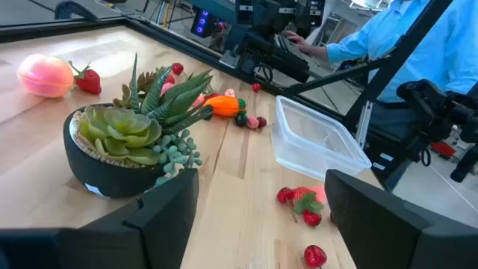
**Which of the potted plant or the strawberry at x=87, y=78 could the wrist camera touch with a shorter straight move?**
the potted plant

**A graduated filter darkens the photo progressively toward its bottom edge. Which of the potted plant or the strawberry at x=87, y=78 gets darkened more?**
the potted plant

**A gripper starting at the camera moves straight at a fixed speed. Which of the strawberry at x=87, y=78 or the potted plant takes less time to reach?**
the potted plant

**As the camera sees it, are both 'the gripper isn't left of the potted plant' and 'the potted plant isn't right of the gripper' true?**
yes

